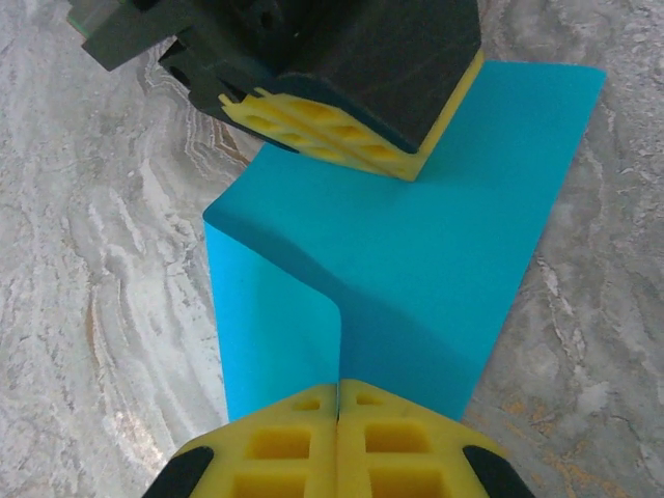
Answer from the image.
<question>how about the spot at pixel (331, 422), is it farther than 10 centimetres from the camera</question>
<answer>No.</answer>
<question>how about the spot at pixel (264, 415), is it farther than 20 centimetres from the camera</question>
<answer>No.</answer>
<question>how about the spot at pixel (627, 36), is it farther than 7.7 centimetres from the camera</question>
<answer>Yes.</answer>
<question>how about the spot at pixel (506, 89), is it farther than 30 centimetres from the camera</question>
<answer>No.</answer>
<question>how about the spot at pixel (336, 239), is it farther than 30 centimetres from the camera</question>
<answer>No.</answer>
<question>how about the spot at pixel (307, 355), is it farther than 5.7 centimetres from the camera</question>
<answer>Yes.</answer>
